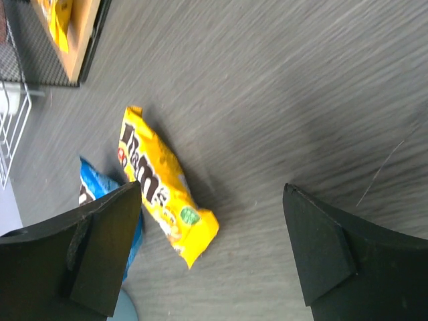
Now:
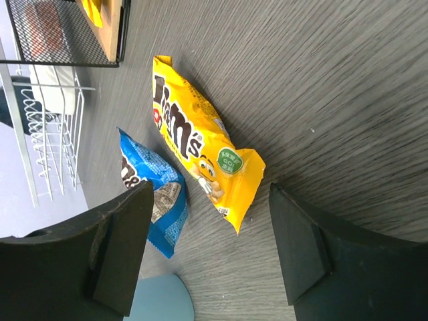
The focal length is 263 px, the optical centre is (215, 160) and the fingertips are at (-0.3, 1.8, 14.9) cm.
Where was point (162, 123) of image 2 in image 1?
[128, 164]
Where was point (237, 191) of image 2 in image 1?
[193, 238]
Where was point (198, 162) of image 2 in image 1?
[162, 210]
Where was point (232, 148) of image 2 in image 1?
[193, 207]
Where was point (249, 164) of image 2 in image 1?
[206, 222]
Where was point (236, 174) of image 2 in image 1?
[194, 227]
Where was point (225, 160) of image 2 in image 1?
[186, 215]
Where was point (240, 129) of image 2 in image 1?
[199, 184]
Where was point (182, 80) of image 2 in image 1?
[152, 133]
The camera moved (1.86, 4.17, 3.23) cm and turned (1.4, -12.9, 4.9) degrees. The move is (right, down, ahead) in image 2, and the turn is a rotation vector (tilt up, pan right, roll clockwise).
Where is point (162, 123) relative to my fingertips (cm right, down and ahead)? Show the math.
Same point in image 1: (128, 164)
Lens distortion: small
With the camera's turn undone = (128, 164) rotated by (-1.4, 12.9, -4.9) degrees = (191, 175)
Parallax in y = 175 - 123 = 52 px
Pixels from centre = 175 - 160 = 15 px
Depth = (focal length * move down - pixels from centre * move ahead) / parallax = (263 * 4.17 - 15 * 3.23) / 52 = (1096.71 - 48.45) / 52 = 1048.26 / 52 = 20.2 cm
Right of the camera = (x - centre x) * depth / focal length = (162 - 215) * 20.2 / 263 = -4.1 cm
Down from the camera = (y - centre y) * depth / focal length = (123 - 160) * 20.2 / 263 = -2.8 cm
Offset = (right, down, depth) - fingertips = (-4.1, -2.8, 20.2) - (-0.3, 1.8, 14.9) = (-3.8, -4.6, 5.3) cm
Is that point where the fingertips would close? no
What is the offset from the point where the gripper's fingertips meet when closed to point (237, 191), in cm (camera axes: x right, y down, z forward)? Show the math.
Same point in image 1: (193, 238)
Lens distortion: small
With the camera's turn undone = (193, 238) rotated by (-1.4, 12.9, -4.9) degrees = (260, 245)
Parallax in y = 245 - 191 = 54 px
Pixels from centre = 245 - 160 = 85 px
Depth = (focal length * move down - pixels from centre * move ahead) / parallax = (263 * 4.17 - 85 * 3.23) / 54 = (1096.71 - 274.55) / 54 = 822.16 / 54 = 15.2 cm
Right of the camera = (x - centre x) * depth / focal length = (237 - 215) * 15.2 / 263 = 1.3 cm
Down from the camera = (y - centre y) * depth / focal length = (191 - 160) * 15.2 / 263 = 1.8 cm
Offset = (right, down, depth) - fingertips = (1.3, 1.8, 15.2) - (-0.3, 1.8, 14.9) = (1.6, 0.0, 0.3) cm
Is that point where the fingertips would close? yes
